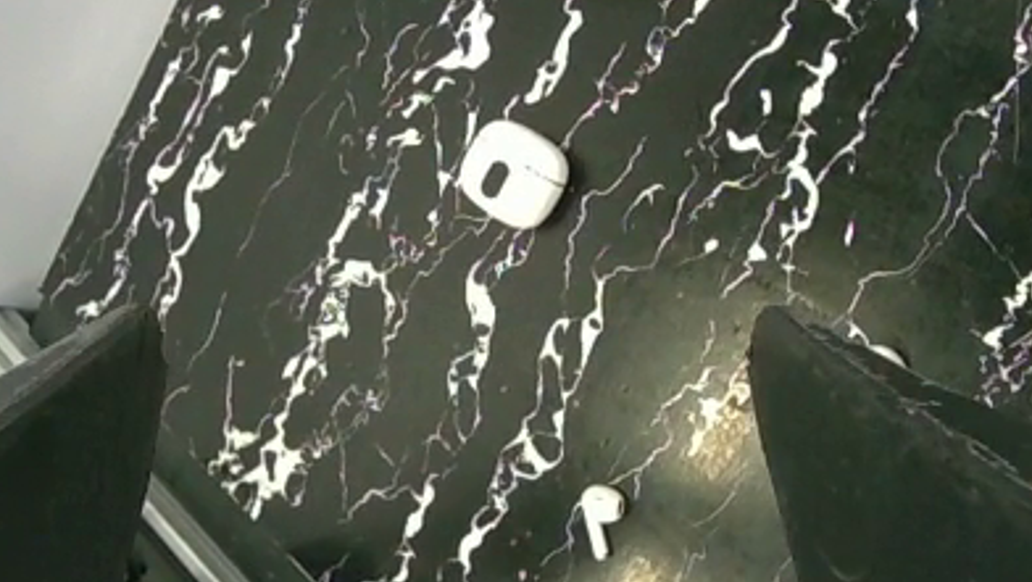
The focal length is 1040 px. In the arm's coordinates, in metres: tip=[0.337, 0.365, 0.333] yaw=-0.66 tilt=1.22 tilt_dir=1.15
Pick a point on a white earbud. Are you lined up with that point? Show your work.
White earbud: pixel (604, 504)
Spot straight below the gripper: (908, 418)
Gap right in the image ≈ -0.131 m
Gap up in the image ≈ -0.032 m
Image right, in the arm's axes = (cos(yaw), sin(yaw)) = (cos(-0.66), sin(-0.66)) = (0.790, -0.613)
Image up, in the arm's axes = (-sin(yaw), cos(yaw)) = (0.613, 0.790)
Move = gap right × image right + gap up × image up = -0.131 × (0.790, -0.613) + (-0.032) × (0.613, 0.790) = (-0.123, 0.055) m
Goal = tip + move = (0.337, 0.365) + (-0.123, 0.055) = (0.214, 0.420) m
Distance to move = √((-0.123)² + 0.055²) = 0.135 m
Lined up (within 0.02 m)? 0.135 ≥ 0.02, so no
